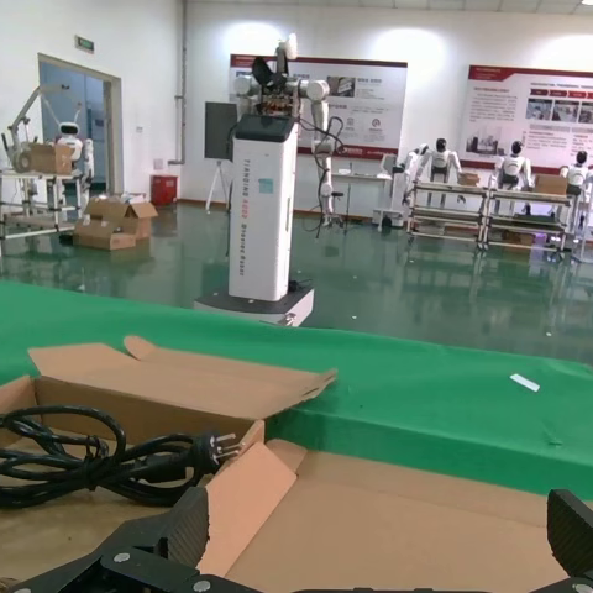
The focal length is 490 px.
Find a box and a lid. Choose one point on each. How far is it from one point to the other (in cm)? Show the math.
Box: pixel (549, 184), depth ≈ 563.3 cm
Lid: pixel (205, 383), depth ≈ 56.8 cm
Difference across the image ≈ 296.4 cm
Depth difference = 563.3 − 56.8 = 506.5 cm
Total distance = √(difference across the image² + depth difference²) = √(296.4² + 506.5²) = 586.9 cm
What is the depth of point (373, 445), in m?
0.50
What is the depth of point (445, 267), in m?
4.88
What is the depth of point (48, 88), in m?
5.14
